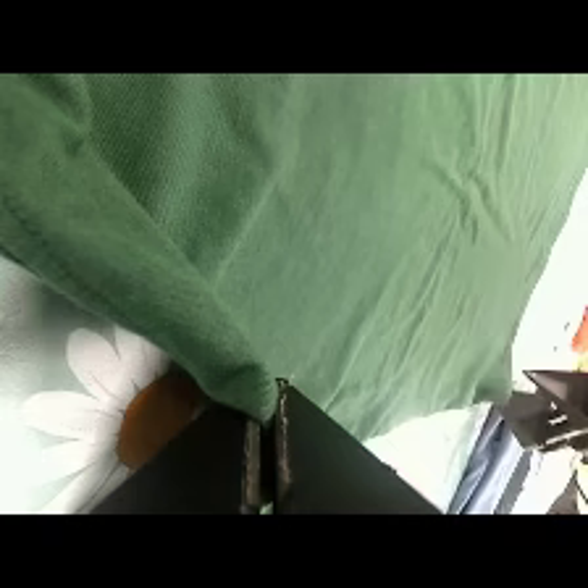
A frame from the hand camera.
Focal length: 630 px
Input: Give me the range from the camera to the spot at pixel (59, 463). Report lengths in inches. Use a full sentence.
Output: From the lens, the spot at pixel (59, 463) is about 7.6 in away.
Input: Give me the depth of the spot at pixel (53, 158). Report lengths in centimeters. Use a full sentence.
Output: From the viewpoint of this photo, the spot at pixel (53, 158) is 14.5 cm away.
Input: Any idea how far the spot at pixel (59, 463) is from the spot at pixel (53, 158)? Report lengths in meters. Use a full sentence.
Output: The actual distance between the spot at pixel (59, 463) and the spot at pixel (53, 158) is close to 0.097 m.
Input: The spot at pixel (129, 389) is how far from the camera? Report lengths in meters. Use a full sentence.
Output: Measured from the camera, the spot at pixel (129, 389) is 0.207 m away.
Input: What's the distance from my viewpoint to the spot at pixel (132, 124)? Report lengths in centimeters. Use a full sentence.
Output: From the viewpoint of this photo, the spot at pixel (132, 124) is 16.3 cm away.
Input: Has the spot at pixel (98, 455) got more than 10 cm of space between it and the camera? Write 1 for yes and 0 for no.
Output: 1
